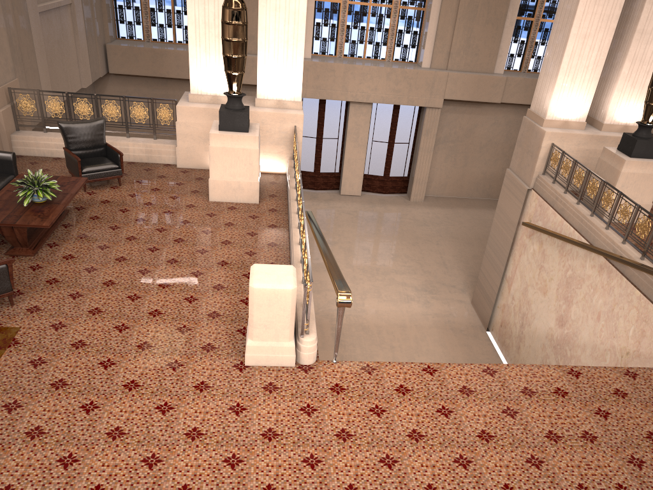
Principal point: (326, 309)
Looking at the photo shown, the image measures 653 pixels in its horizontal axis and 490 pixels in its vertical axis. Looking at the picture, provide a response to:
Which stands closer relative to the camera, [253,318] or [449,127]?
[253,318]

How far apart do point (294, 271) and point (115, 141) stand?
18.4ft

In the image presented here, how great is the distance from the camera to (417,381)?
16.3 feet

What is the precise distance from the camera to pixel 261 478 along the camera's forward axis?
392 cm

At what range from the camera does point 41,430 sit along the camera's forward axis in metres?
4.12

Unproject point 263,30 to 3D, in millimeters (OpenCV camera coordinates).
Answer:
(-928, -4114, 8302)

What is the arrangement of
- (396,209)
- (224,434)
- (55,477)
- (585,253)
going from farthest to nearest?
(396,209) → (585,253) → (224,434) → (55,477)

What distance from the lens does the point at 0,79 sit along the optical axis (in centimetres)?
853

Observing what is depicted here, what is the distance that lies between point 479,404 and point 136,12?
14256 millimetres

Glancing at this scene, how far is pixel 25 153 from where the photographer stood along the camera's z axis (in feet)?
29.1

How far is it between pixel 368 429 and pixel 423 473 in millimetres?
561

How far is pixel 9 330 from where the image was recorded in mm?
5086

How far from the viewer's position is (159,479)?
3.84 metres

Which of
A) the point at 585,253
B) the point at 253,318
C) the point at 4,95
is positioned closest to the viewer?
the point at 253,318

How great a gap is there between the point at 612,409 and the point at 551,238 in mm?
4637

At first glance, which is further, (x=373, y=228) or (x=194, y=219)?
(x=373, y=228)

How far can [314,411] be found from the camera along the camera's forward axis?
4530 mm

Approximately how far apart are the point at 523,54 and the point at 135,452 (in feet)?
51.9

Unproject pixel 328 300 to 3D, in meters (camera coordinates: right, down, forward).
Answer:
(0.05, -0.19, 11.70)

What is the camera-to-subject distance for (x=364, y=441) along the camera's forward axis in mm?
4304

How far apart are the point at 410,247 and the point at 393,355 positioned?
4.68 meters

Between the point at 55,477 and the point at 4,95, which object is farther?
the point at 4,95

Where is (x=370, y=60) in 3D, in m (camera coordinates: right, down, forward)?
(1.20, -6.84, 15.42)
